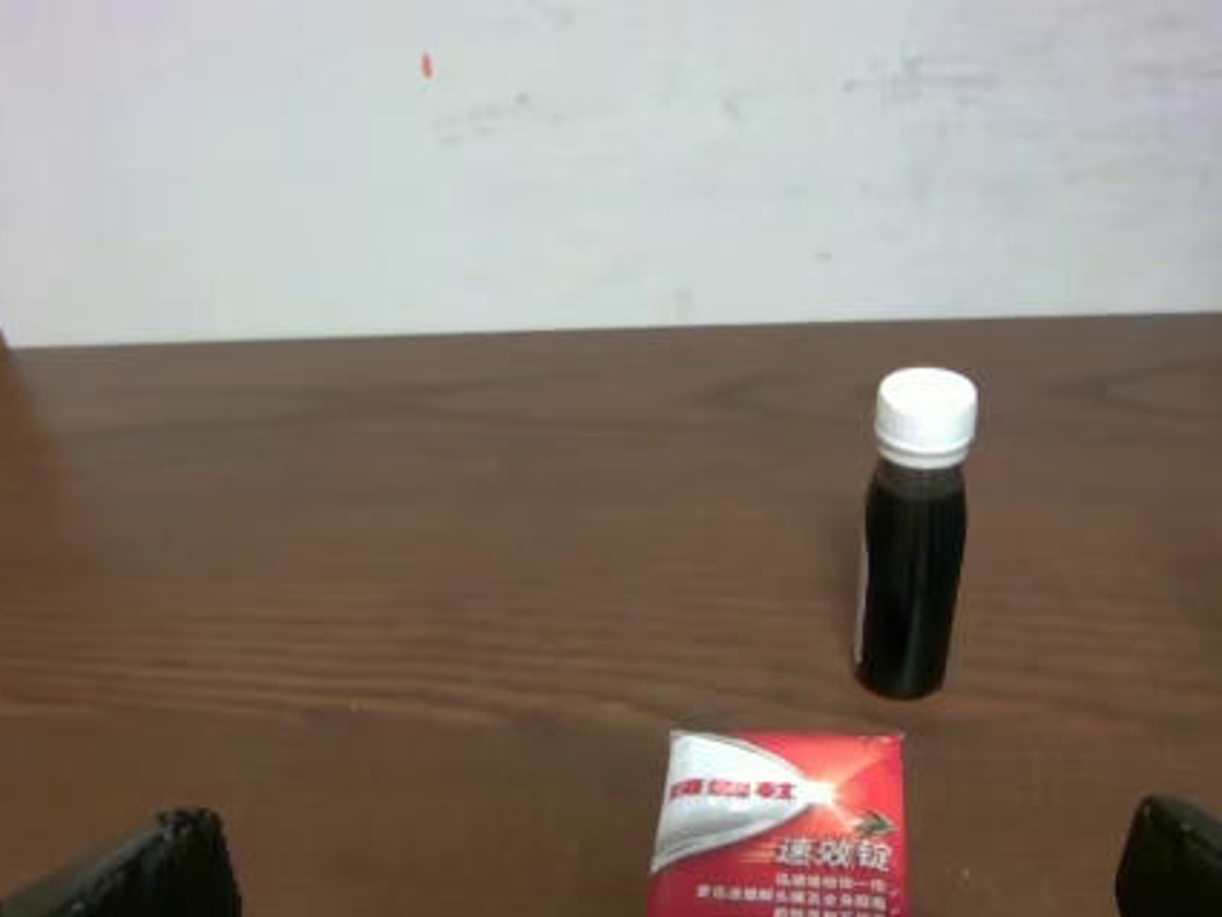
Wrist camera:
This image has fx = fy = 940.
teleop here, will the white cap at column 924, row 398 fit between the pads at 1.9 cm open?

nope

